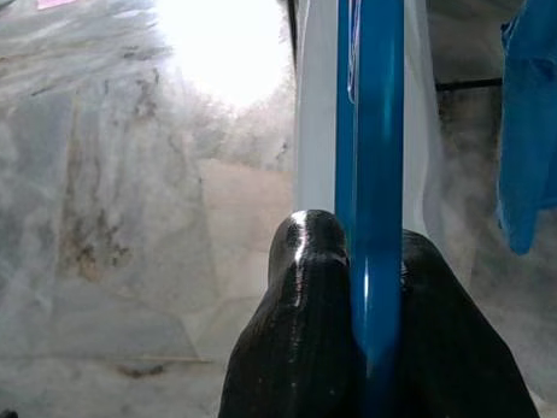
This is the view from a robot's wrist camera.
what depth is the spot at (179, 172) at Approx. 45.2 in.
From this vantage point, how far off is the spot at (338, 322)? Approx. 2.5 in.
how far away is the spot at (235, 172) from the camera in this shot Approx. 44.3 in.
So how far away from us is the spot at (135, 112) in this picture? Approx. 52.6 in.
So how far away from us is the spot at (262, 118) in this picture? Approx. 49.4 in.
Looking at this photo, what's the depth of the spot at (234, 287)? Approx. 36.2 in.
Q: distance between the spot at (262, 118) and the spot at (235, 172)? Approx. 8.0 in.
